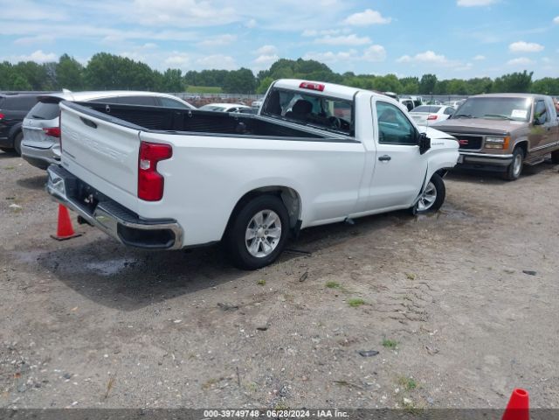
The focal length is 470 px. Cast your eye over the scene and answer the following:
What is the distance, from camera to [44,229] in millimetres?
6266

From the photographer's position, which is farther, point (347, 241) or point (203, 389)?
point (347, 241)

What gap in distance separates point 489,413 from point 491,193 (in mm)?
7278

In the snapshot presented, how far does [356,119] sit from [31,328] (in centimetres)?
404

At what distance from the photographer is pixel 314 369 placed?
3.38 meters

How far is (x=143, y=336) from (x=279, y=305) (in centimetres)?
122

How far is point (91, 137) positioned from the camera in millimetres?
4492

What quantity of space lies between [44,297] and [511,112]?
34.6 feet

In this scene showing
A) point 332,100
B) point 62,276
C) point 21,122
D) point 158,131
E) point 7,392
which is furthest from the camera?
point 21,122

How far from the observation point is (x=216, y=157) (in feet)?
13.6

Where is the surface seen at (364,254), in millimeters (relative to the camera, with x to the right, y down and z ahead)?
(1032, 534, 5750)

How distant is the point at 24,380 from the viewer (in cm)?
316

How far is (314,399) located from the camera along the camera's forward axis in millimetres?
3074

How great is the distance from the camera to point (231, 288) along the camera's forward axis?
4.64 meters

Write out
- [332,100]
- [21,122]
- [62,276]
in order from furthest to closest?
[21,122]
[332,100]
[62,276]

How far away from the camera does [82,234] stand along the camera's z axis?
6047 mm

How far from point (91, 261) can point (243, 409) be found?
118 inches

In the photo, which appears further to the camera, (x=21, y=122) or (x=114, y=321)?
(x=21, y=122)

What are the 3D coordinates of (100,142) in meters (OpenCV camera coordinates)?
(-1.64, -0.62, 4.34)

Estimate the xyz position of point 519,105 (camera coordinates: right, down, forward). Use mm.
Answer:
(5591, -2434, 11070)

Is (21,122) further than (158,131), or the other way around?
(21,122)

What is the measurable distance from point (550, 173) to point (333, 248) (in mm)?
9054

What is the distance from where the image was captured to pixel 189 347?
3.60 metres
